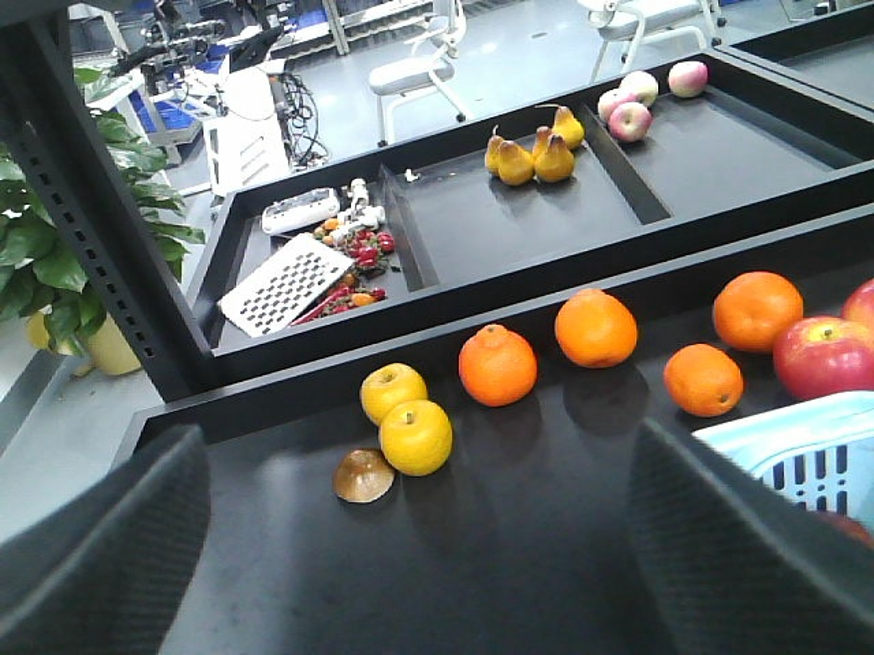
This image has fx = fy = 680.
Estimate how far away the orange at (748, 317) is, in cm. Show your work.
Physical size ≈ 9.3 cm
Edge pixels: (725, 343), (784, 278)
Apparent size = √((784 − 725)² + (343 − 278)²) = 88 px
Depth = focal length × physical size / apparent size = 680 × 9.3 / 88 = 71.9 cm
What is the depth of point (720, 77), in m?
1.448
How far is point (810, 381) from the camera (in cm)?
64.8
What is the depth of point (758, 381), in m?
0.739
